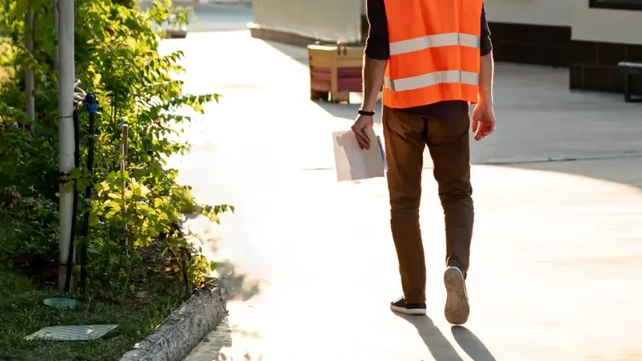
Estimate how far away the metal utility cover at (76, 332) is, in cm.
794.3
